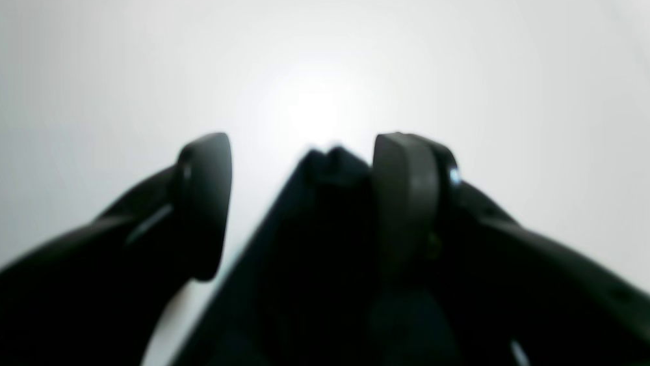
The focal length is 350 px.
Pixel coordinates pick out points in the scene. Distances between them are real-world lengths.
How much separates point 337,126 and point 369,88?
27mm

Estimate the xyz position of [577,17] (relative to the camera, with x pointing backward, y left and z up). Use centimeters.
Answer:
(-23.3, -16.2, 10.6)

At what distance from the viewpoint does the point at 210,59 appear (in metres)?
0.154

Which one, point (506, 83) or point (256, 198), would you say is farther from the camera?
point (506, 83)

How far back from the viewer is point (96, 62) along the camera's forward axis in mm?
139

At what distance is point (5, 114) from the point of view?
125 mm

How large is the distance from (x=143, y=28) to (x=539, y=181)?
206 millimetres

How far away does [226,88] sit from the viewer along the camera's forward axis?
153mm

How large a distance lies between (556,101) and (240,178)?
0.606 ft

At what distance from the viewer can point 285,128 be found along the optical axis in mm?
156

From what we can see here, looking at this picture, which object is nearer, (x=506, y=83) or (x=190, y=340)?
(x=190, y=340)

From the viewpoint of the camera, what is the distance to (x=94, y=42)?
141 millimetres

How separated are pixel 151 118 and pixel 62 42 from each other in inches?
1.90

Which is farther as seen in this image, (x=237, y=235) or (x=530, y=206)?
(x=530, y=206)

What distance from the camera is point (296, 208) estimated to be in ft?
0.457

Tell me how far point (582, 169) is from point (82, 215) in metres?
0.243

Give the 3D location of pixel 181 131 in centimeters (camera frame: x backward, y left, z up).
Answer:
(-14.2, 5.9, 2.1)

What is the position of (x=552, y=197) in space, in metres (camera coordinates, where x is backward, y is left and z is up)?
(-0.190, -0.118, -0.007)

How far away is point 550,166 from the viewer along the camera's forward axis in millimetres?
195

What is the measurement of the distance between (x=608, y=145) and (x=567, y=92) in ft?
0.126

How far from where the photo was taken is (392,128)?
0.565 feet
